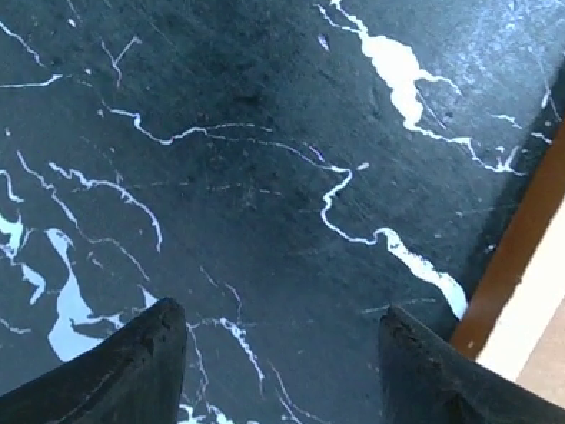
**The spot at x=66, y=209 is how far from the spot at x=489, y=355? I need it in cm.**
13.4 cm

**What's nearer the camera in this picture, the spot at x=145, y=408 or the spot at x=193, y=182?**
The spot at x=145, y=408

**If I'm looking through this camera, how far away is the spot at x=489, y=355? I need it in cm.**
18.4 cm

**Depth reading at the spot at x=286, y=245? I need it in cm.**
18.9 cm

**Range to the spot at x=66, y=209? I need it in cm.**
18.3 cm

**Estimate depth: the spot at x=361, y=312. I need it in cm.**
19.9 cm

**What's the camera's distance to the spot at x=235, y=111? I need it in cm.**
17.3 cm

